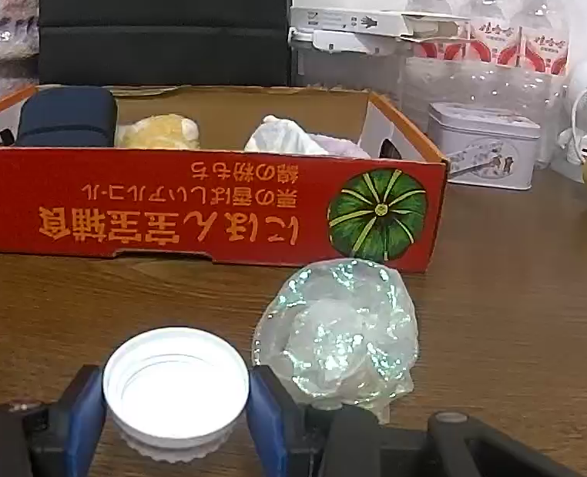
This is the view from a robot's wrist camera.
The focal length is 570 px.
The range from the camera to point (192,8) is 50.6 centimeters.
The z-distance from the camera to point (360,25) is 49.5 centimeters.
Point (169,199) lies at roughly 31.8 centimeters from the camera.
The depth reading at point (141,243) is 33.0 centimeters.
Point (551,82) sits 56.6 centimeters from the camera.
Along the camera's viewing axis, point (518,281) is 35.3 centimeters out.
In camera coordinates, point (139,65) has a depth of 52.8 centimeters.
